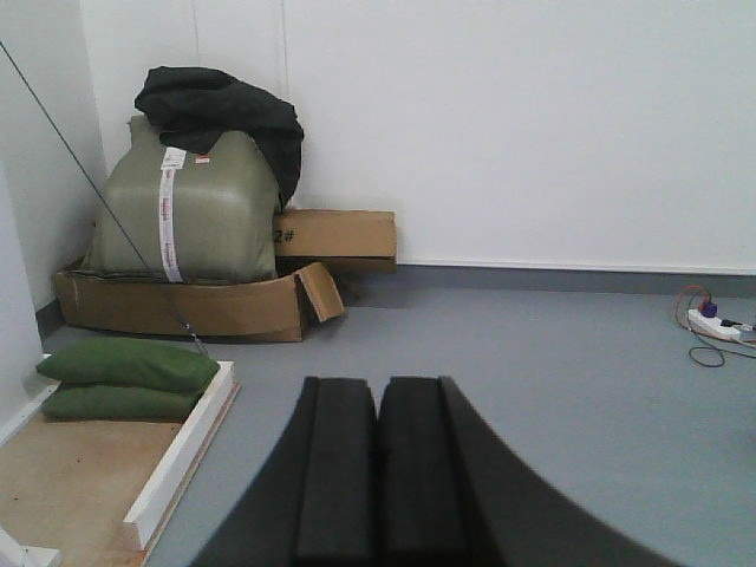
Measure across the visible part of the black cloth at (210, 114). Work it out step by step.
True span ≈ 59.6 cm
Edges: (145, 81), (300, 161)
Span in pixels = √((300 - 145)² + (161 - 81)²) = 174 px
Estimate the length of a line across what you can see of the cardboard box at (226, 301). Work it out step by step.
True span ≈ 96.8 cm
Edges: (60, 301), (340, 301)
Span in pixels = 340 - 60 = 280 px
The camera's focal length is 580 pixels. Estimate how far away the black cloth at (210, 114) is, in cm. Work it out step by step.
Depth = focal length · true span / span in pixels = 580 · 59.6 / 174 = 198.7 cm
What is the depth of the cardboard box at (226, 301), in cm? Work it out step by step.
Depth = focal length · true span / span in pixels = 580 · 96.8 / 280 = 200.5 cm
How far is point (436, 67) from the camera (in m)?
2.194
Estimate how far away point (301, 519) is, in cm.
8.7
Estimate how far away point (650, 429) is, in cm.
158.1
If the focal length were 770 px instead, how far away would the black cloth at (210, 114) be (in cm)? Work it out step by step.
Depth = focal length · true span / span in pixels = 770 · 59.6 / 174 = 263.7 cm
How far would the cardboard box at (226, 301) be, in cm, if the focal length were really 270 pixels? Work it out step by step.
Depth = focal length · true span / span in pixels = 270 · 96.8 / 280 = 93.3 cm
